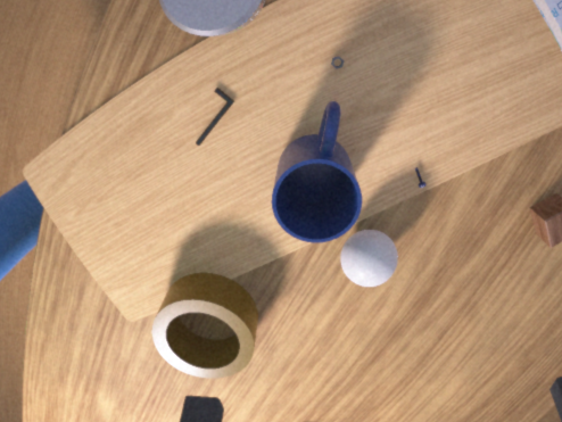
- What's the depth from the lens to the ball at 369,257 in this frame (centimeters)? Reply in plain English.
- 34.6 cm from the camera.
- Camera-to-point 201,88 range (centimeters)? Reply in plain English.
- 34.4 cm from the camera.
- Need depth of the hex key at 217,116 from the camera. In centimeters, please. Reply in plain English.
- 34.9 cm or so.
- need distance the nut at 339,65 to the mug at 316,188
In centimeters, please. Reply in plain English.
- roughly 11.0 cm
